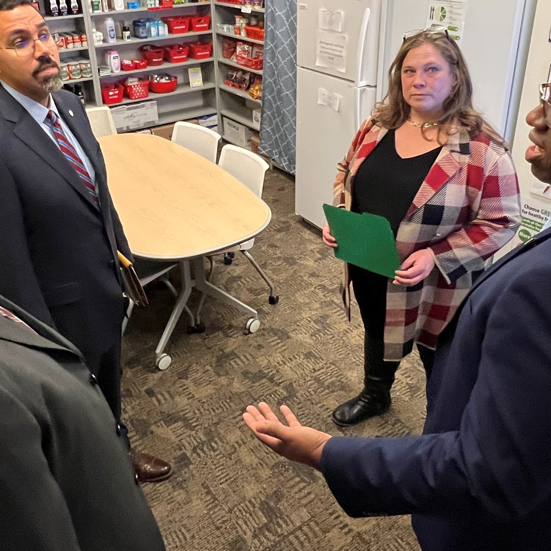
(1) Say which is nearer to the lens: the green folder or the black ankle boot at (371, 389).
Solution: Going with the green folder.
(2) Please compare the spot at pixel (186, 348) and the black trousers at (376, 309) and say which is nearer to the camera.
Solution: The black trousers at (376, 309) sits closer.
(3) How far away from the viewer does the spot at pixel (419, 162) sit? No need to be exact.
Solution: Somewhere near 1.9 m.
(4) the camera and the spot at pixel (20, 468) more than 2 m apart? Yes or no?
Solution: No
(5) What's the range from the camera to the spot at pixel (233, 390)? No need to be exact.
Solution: 2.6 m.
